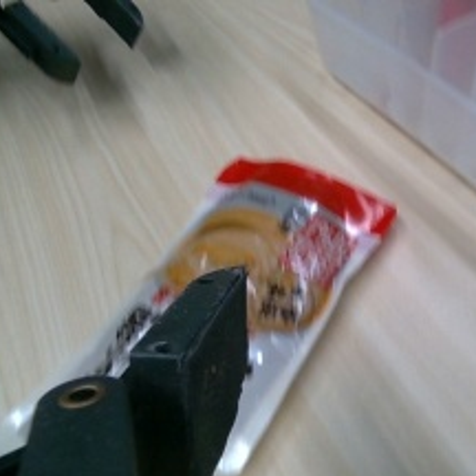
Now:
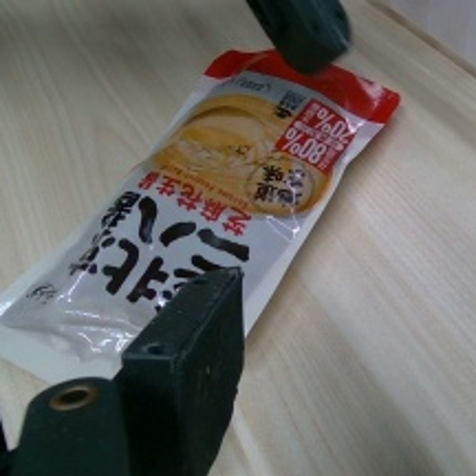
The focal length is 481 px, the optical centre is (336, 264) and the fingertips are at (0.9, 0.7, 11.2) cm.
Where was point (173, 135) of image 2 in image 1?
[184, 246]
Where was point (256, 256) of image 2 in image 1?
[260, 372]
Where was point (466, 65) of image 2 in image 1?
[460, 174]
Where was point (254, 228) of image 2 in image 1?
[258, 344]
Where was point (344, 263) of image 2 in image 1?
[343, 378]
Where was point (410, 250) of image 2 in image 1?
[404, 362]
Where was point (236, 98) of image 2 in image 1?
[244, 211]
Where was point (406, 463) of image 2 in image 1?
out of view
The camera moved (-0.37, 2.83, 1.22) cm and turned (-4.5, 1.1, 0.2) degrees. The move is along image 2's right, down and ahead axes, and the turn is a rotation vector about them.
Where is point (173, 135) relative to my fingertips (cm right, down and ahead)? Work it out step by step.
Same point in image 1: (184, 246)
Lens distortion: small
Corrected for the turn = (184, 246) rotated by (4.5, -1.1, -0.2) degrees = (173, 208)
Shift in y = 208 − 135 = 73 px
Pixels from centre = 208 − 264 = -56 px
Depth = (focal length × move down − pixels from centre × move ahead) ÷ shift = (481 × 2.83 − (-56) × 1.22) ÷ 73 = (1361.23 − (-68.32)) ÷ 73 = 1429.55 ÷ 73 = 19.6 cm
Right of the camera = (x − centre x) × depth ÷ focal length = (173 − 336) × 19.6 ÷ 481 = -6.6 cm
Down from the camera = (y − centre y) × depth ÷ focal length = (135 − 264) × 19.6 ÷ 481 = -5.3 cm
From the fingertips = (right, down, depth) − fingertips = (-6.6, -5.3, 19.6) − (0.9, 0.7, 11.2) = (-7.5, -6.0, 8.4) cm
Would the fingertips close on that exact spot? no
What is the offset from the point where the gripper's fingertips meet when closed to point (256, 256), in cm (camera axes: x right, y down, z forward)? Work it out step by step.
Same point in image 1: (260, 372)
Lens distortion: small
Corrected for the turn = (260, 372) rotated by (4.5, -1.1, -0.2) degrees = (252, 333)
Shift in y = 333 − 256 = 77 px
Pixels from centre = 333 − 264 = 69 px
Depth = (focal length × move down − pixels from centre × move ahead) ÷ shift = (481 × 2.83 − 69 × 1.22) ÷ 77 = (1361.23 − 84.18) ÷ 77 = 1277.05 ÷ 77 = 16.6 cm
Right of the camera = (x − centre x) × depth ÷ focal length = (256 − 336) × 16.6 ÷ 481 = -2.8 cm
Down from the camera = (y − centre y) × depth ÷ focal length = (256 − 264) × 16.6 ÷ 481 = -0.3 cm
From the fingertips = (right, down, depth) − fingertips = (-2.8, -0.3, 16.6) − (0.9, 0.7, 11.2) = (-3.7, -1.0, 5.4) cm
Would the fingertips close on that exact spot? no
